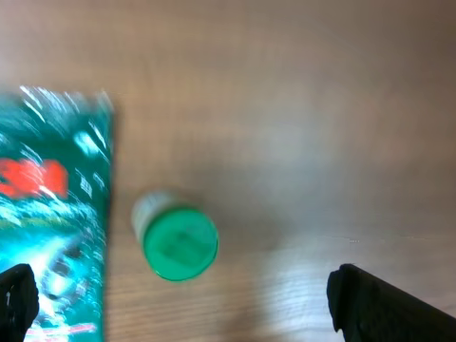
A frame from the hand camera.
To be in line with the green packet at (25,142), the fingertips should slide 16 centimetres left.
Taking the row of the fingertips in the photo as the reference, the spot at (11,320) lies below it.
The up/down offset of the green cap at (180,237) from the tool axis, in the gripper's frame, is 10 centimetres down.
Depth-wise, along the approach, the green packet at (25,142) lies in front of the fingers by 21 centimetres.
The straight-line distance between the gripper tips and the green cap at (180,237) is 18 centimetres.
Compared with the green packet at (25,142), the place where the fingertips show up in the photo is lower.
